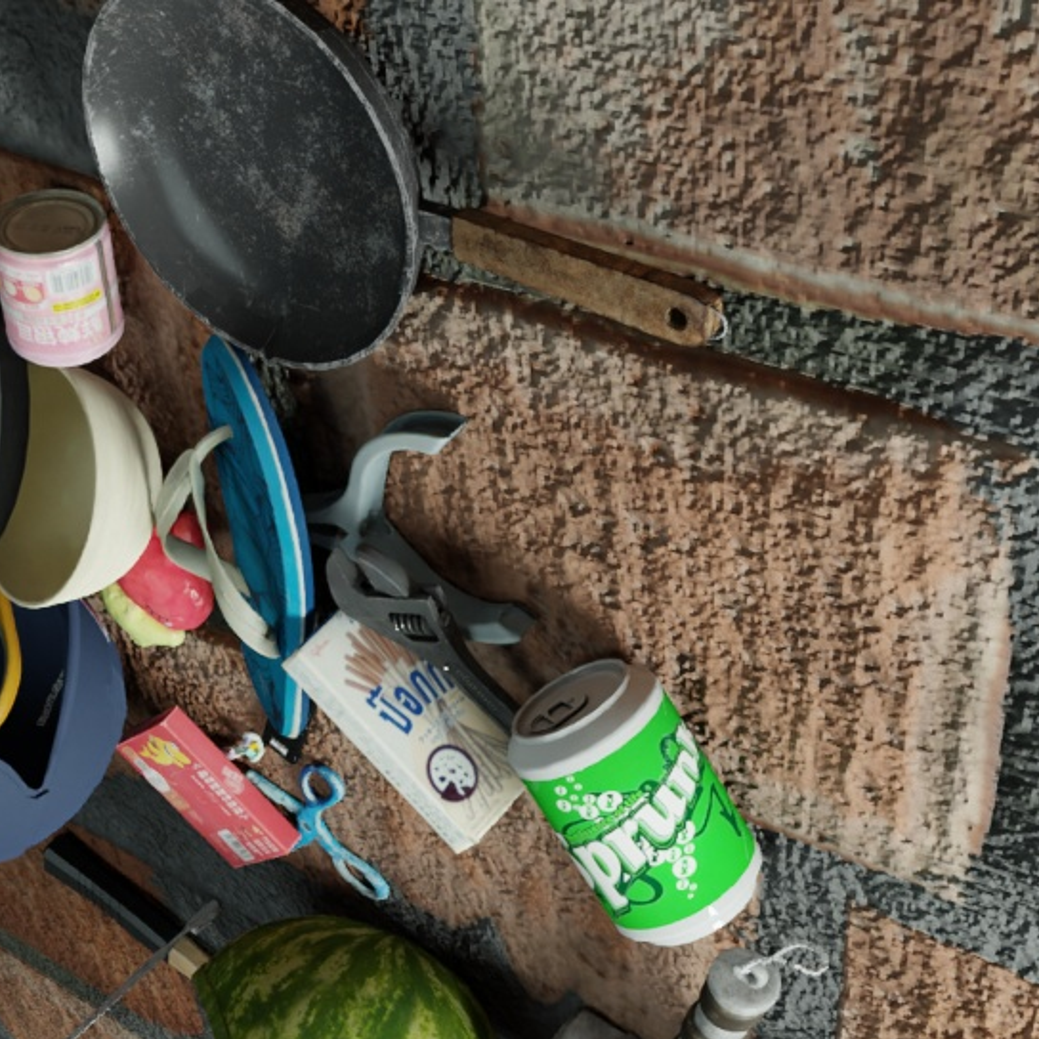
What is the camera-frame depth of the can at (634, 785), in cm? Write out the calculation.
Edges: (558, 676), (721, 928)
Physical size parallel to the image plane ≈ 15.8 cm
Size in pixels = √((721 − 558)² + (928 − 676)²) = 300 px
Focal length ≈ 1750 px
Depth = focal length × physical size ÷ size in pixels = 1750 × 15.8 ÷ 300 = 92.2 cm
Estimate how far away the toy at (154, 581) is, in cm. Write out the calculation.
Edges: (104, 610), (197, 517)
Physical size parallel to the image plane ≈ 8.5 cm
Size in pixels = √((197 − 104)² + (610 − 517)²) = 132 px
Depth = focal length × physical size ÷ size in pixels = 1750 × 8.5 ÷ 132 = 112.7 cm
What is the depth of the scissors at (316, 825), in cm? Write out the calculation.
Edges: (246, 772), (389, 898)
Physical size parallel to the image plane ≈ 13.5 cm
Size in pixels = √((389 − 246)² + (898 − 772)²) = 191 px
Depth = focal length × physical size ÷ size in pixels = 1750 × 13.5 ÷ 191 = 123.7 cm
